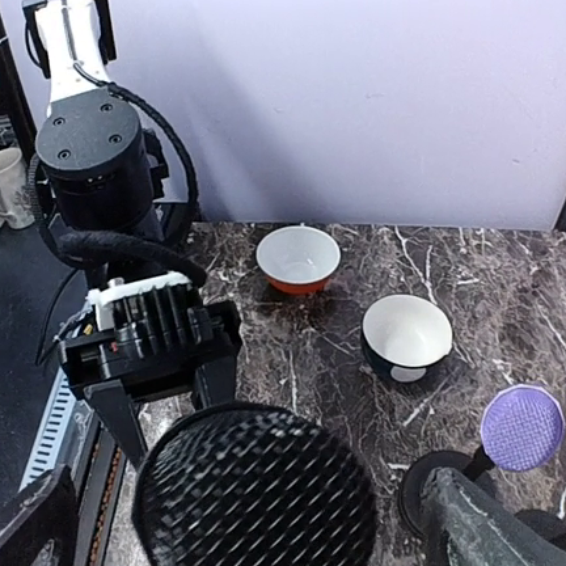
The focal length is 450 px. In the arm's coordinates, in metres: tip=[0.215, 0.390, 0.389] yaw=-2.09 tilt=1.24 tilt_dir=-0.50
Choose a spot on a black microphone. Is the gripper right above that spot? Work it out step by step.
Black microphone: at (253, 497)
Going straight down, the gripper lands: below the picture
Offset right in the picture ≈ 0.002 m
Offset up in the picture ≈ -0.006 m (as if seen from straight overhead; perspective puts the point's pixel above the landing spot)
Picture right, in the arm's axes = (cos(yaw), sin(yaw)) = (cos(-2.09), sin(-2.09)) = (-0.496, -0.868)
Picture up, in the arm's axes = (-sin(yaw), cos(yaw)) = (0.868, -0.496)
Move = offset right × picture right + offset up × picture up = 0.002 × (-0.496, -0.868) + (-0.006) × (0.868, -0.496) = (-0.006, 0.001) m
New position = tip + move = (0.215, 0.390) + (-0.006, 0.001) = (0.209, 0.391) m
Distance to move = √((-0.006)² + 0.001²) = 0.006 m
Lined up (within 0.02 m)? 0.006 < 0.02, so yes
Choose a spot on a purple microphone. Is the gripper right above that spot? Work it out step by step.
Purple microphone: at (524, 425)
Going straight down, the gripper lands: below the picture
Offset right in the picture ≈ 0.134 m
Offset up in the picture ≈ 0.050 m
Picture right, in the arm's axes = (cos(yaw), sin(yaw)) = (cos(-2.09), sin(-2.09)) = (-0.496, -0.868)
Picture up, in the arm's axes = (-sin(yaw), cos(yaw)) = (0.868, -0.496)
Move = offset right × picture right + offset up × picture up = 0.134 × (-0.496, -0.868) + 0.050 × (0.868, -0.496) = (-0.023, -0.141) m
New position = tip + move = (0.215, 0.390) + (-0.023, -0.141) = (0.192, 0.249) m
Distance to move = √((-0.023)² + (-0.141)²) = 0.143 m
Lined up (within 0.02 m)? 0.143 ≥ 0.02, so no
